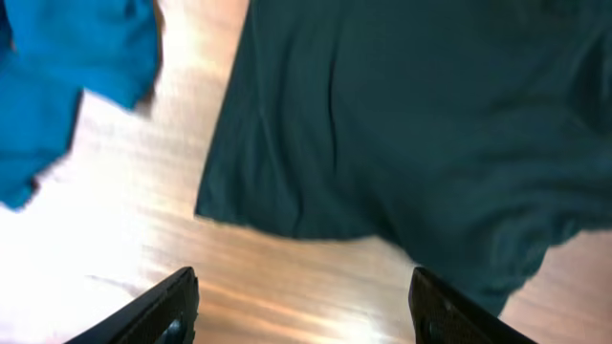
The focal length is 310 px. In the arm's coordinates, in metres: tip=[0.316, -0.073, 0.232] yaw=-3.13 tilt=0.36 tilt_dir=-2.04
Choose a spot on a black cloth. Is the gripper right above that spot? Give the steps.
Black cloth: pixel (413, 125)
Where the gripper would land: (267, 173)
Gap right in the image ≈ 0.166 m
Gap up in the image ≈ 0.052 m
Image right, in the arm's axes = (cos(yaw), sin(yaw)) = (cos(-3.13), sin(-3.13)) = (-1.000, -0.012)
Image up, in the arm's axes = (-sin(yaw), cos(yaw)) = (0.012, -1.000)
Move = gap right × image right + gap up × image up = 0.166 × (-1.000, -0.012) + 0.052 × (0.012, -1.000) = (-0.165, -0.054) m
New position = tip + move = (0.316, -0.073) + (-0.165, -0.054) = (0.151, -0.127) m
Distance to move = √((-0.165)² + (-0.054)²) = 0.174 m
Lined up (within 0.02 m)? 0.174 ≥ 0.02, so no
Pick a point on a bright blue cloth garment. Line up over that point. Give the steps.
Bright blue cloth garment: pixel (83, 39)
Where the gripper would land: (267, 173)
Gap right in the image ≈ -0.157 m
Gap up in the image ≈ 0.121 m
Image right, in the arm's axes = (cos(yaw), sin(yaw)) = (cos(-3.13), sin(-3.13)) = (-1.000, -0.012)
Image up, in the arm's axes = (-sin(yaw), cos(yaw)) = (0.012, -1.000)
Move = gap right × image right + gap up × image up = -0.157 × (-1.000, -0.012) + 0.121 × (0.012, -1.000) = (0.158, -0.119) m
New position = tip + move = (0.316, -0.073) + (0.158, -0.119) = (0.474, -0.192) m
Distance to move = √(0.158² + (-0.119)²) = 0.198 m
Lined up already (within 0.02 m)? 0.198 ≥ 0.02, so no
